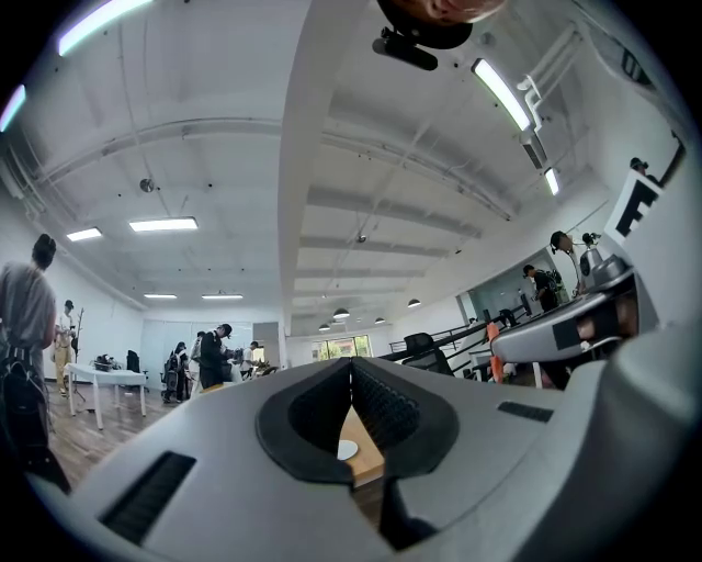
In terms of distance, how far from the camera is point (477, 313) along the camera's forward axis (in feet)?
19.875

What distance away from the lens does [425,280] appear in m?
7.059

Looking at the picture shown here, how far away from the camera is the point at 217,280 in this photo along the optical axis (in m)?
4.778

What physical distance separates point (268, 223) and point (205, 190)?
4.575 ft

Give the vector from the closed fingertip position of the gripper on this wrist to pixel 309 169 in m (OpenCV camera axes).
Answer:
(-0.267, -0.749, 0.823)

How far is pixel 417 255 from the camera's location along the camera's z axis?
558.4 cm

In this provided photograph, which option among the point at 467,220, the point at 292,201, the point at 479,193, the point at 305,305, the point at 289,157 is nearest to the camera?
the point at 289,157

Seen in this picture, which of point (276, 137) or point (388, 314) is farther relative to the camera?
point (388, 314)

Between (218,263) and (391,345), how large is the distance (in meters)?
7.659

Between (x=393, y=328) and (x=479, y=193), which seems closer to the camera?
(x=479, y=193)

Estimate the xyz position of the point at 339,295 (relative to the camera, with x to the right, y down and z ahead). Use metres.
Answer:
(-0.466, 0.723, 6.929)

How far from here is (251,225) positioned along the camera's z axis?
10.472 ft

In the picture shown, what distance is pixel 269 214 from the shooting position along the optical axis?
3.053m

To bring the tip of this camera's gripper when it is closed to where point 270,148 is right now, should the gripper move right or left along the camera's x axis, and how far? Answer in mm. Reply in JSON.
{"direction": "left", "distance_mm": 1169}

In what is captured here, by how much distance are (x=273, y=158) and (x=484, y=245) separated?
6734 mm

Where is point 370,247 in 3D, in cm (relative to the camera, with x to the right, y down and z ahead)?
(56.7, -90.2, 472.8)

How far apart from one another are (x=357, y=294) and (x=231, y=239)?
5.123m

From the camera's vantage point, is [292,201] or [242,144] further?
[242,144]

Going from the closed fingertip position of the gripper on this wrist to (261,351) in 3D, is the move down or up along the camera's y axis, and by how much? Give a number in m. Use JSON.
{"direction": "down", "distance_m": 2.485}

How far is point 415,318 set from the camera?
7313 mm

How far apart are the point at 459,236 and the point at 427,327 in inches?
159.23

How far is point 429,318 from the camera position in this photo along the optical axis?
6814mm

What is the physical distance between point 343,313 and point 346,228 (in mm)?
2709

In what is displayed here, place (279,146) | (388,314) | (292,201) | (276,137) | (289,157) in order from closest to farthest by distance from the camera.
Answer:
(289,157), (292,201), (276,137), (279,146), (388,314)

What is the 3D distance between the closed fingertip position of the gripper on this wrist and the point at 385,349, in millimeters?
8319

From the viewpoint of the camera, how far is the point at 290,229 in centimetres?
139.5

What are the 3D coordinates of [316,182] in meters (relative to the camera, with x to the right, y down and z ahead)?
(-0.586, -1.653, 2.600)
